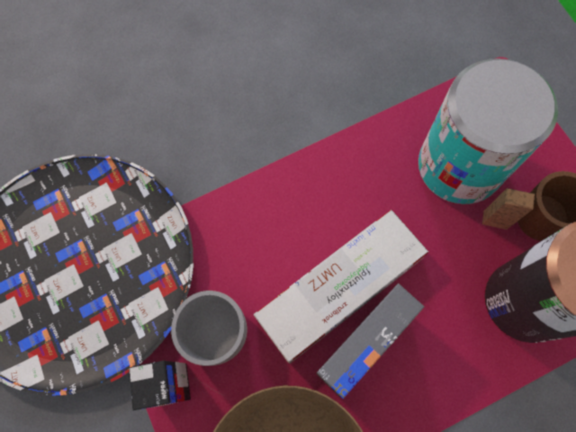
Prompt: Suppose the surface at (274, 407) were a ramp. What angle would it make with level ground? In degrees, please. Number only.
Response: 1

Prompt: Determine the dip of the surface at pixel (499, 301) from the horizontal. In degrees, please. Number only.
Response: 90

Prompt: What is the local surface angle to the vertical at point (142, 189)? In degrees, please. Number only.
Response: 74

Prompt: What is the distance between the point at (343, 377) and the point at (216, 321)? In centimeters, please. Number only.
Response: 11.8

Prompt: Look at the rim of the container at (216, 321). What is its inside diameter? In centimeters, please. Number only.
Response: 4.8

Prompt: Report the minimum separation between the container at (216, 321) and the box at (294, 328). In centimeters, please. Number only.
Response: 0.7

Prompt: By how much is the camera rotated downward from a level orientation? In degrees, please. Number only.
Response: 72

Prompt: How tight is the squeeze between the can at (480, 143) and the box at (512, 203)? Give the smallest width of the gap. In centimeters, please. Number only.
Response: 0.8

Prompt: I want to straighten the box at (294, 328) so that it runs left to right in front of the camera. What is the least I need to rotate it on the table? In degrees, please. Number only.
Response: 37

